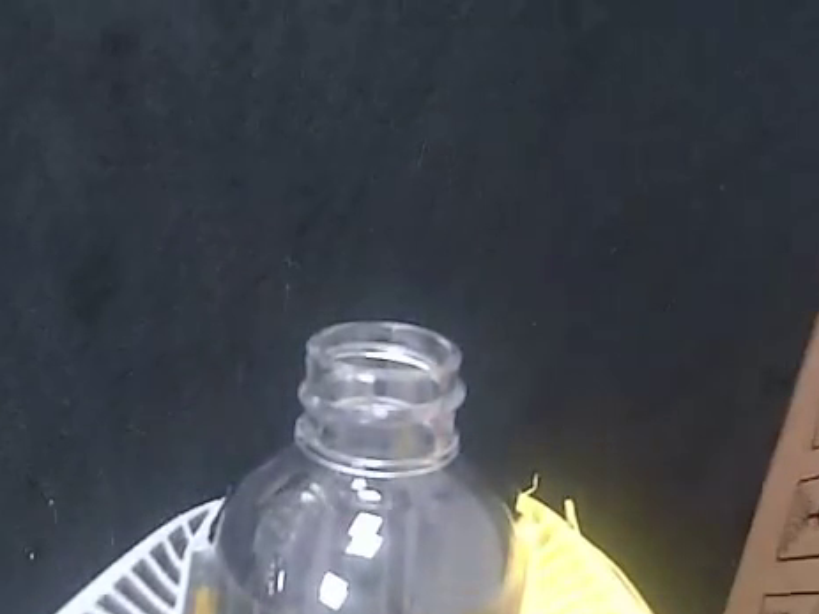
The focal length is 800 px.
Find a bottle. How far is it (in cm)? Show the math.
Pixel: (363, 547)
Edges: (211, 585), (520, 585)
Size in pixels = 520 - 211 = 309 px
True size ≈ 4.3 cm
Depth = focal length × true size / size in pixels = 800 × 4.3 / 309 = 11.1 cm
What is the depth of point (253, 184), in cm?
22.5
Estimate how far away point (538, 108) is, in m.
0.24
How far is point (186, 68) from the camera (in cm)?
23.3
